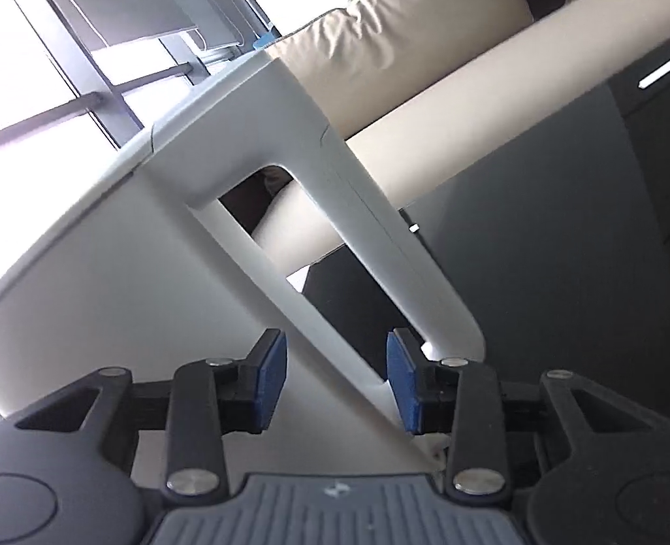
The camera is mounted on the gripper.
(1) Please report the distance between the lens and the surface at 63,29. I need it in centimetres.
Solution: 181.4 centimeters.
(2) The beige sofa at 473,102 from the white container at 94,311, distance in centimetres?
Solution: 89.5 centimeters.
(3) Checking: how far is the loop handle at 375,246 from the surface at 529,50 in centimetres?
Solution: 97.5 centimeters.
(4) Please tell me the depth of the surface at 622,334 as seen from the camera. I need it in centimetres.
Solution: 24.1 centimeters.
